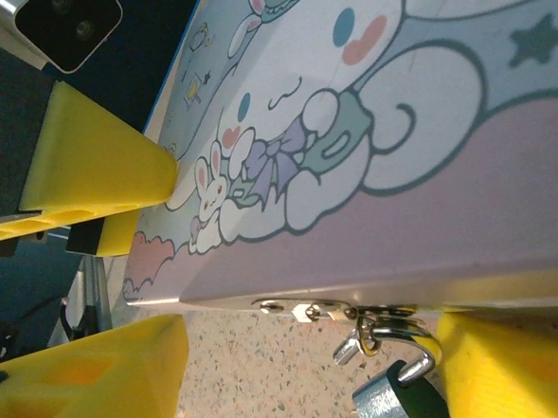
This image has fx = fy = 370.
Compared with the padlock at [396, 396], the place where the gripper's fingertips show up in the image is higher.
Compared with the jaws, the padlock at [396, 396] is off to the right.
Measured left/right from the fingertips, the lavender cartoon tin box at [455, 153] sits 0.6 inches right.
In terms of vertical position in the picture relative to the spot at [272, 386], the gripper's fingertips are further up.
